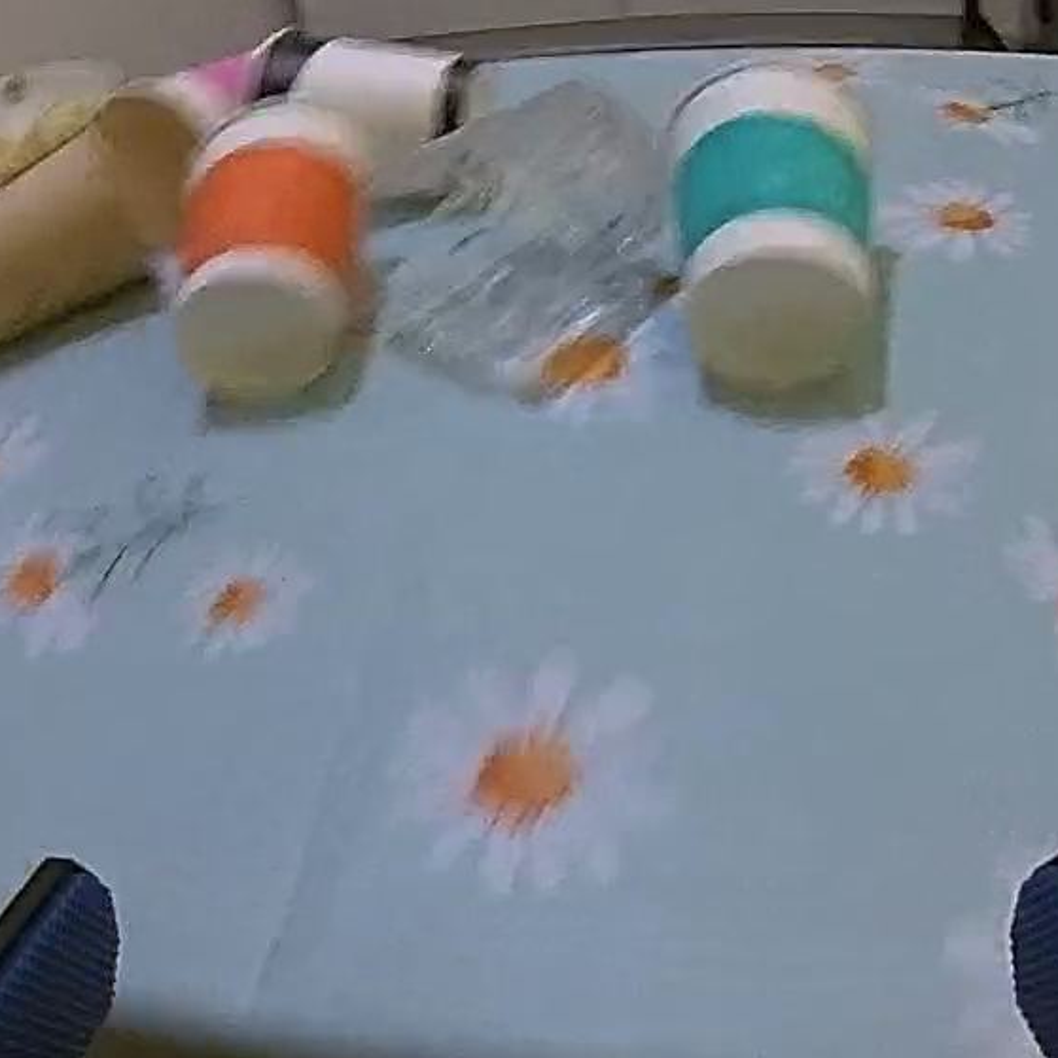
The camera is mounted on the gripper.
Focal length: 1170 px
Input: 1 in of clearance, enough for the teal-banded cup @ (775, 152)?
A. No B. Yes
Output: A. No
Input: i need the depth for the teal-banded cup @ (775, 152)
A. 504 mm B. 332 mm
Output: B. 332 mm
